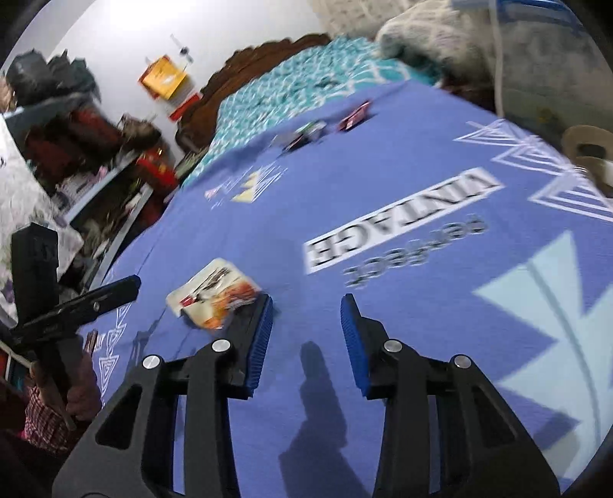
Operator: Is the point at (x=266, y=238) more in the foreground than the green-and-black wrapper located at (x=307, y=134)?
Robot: Yep
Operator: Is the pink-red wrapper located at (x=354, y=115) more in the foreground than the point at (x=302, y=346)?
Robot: Nope
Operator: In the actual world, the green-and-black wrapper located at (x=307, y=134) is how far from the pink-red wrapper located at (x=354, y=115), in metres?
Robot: 0.092 metres
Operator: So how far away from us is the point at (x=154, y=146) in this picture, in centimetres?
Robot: 182.1 centimetres
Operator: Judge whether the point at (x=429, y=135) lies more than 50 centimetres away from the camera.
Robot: Nope
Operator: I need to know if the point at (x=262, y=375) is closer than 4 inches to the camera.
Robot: Nope
